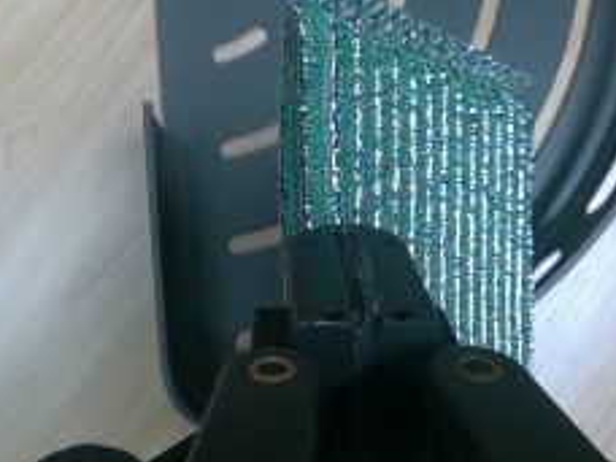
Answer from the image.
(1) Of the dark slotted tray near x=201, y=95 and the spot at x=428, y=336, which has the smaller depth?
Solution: the spot at x=428, y=336
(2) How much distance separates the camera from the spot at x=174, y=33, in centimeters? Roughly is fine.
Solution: ~25 centimeters
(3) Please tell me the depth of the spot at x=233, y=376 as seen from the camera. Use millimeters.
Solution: ~71 millimeters
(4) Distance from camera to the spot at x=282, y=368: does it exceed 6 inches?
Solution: nope
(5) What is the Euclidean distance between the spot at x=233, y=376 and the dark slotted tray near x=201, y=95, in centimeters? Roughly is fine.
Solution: ~19 centimeters
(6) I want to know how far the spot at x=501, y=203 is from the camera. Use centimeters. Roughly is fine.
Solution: ~17 centimeters
